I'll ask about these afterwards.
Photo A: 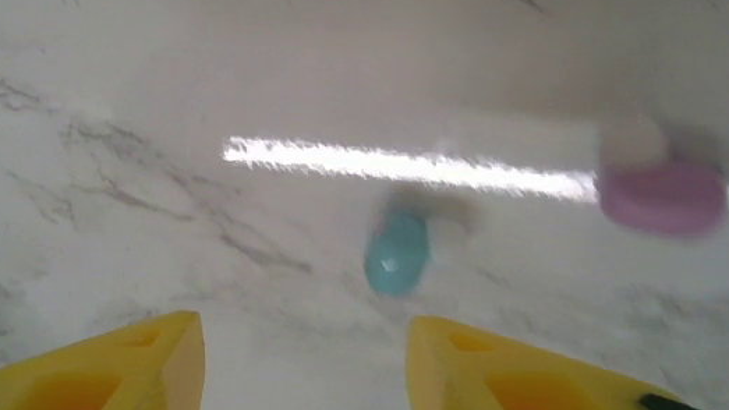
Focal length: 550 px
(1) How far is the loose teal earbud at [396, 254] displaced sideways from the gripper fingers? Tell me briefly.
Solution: Best guess: 22 mm to the right.
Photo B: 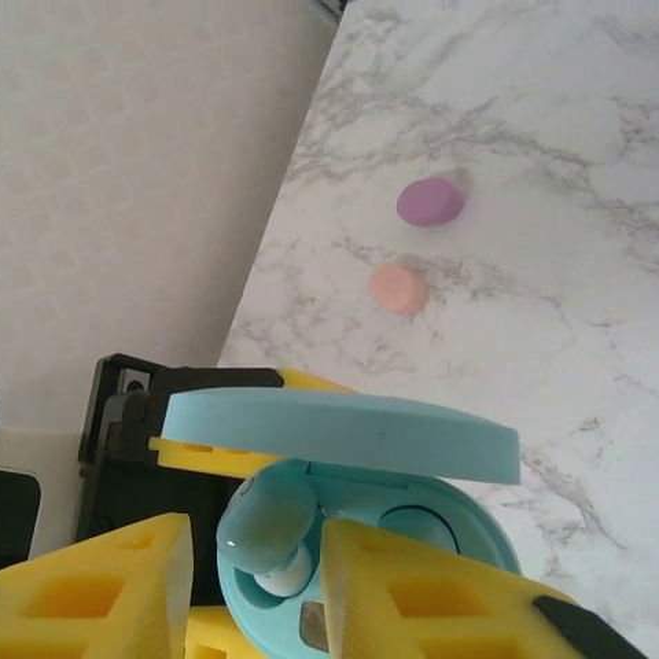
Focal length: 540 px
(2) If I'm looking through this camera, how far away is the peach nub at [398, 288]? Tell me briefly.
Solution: 497 mm, roughly.
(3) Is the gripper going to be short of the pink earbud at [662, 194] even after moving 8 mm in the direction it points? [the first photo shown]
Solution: yes
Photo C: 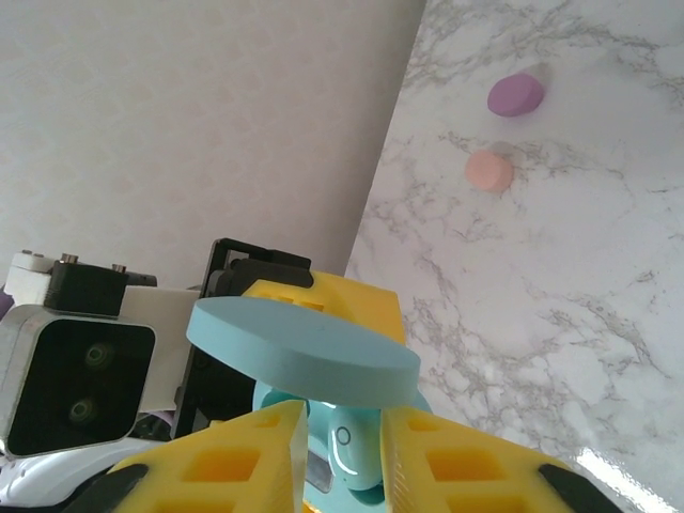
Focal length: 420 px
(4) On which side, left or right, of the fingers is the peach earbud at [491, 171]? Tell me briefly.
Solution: I'd say right.
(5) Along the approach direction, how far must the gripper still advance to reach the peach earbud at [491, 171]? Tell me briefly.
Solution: 395 mm forward.
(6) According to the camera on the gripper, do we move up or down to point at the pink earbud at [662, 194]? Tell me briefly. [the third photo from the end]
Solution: Up, in the image.
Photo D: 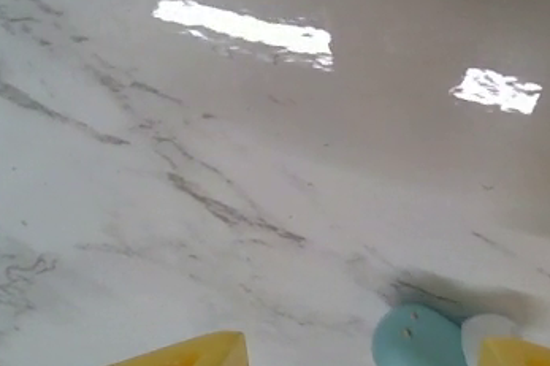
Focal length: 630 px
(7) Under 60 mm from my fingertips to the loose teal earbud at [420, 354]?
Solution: yes
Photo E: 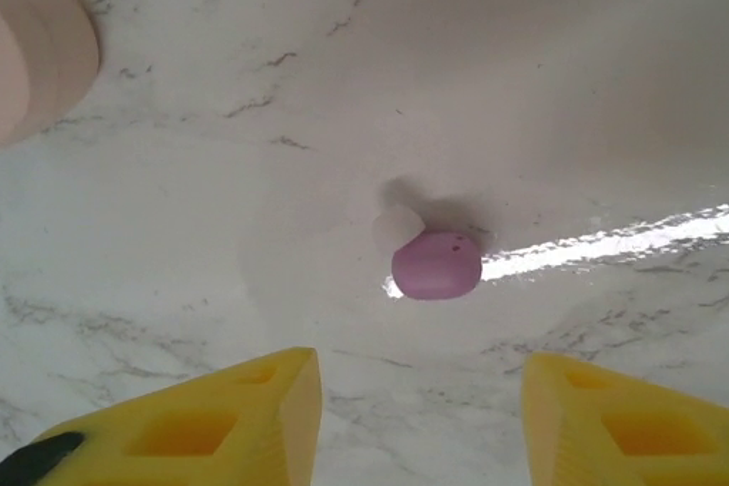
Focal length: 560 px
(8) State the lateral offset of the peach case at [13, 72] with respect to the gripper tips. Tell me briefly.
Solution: Should be 94 mm to the left.
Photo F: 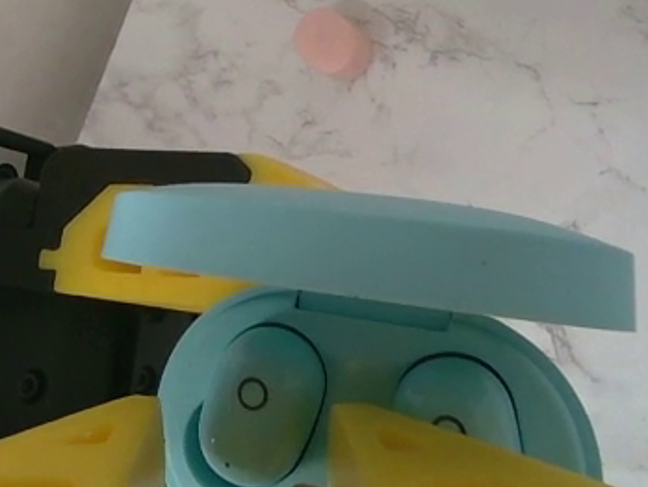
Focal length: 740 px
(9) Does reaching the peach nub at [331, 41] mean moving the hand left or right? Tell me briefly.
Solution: Right.
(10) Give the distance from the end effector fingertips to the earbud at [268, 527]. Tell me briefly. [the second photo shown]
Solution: It's 4 mm.
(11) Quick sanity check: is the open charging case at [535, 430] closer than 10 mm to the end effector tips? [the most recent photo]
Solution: no
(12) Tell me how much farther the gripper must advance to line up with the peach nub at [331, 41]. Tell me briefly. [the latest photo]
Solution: The peach nub at [331, 41]: 416 mm.
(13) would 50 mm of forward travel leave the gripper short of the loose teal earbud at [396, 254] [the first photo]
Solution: no
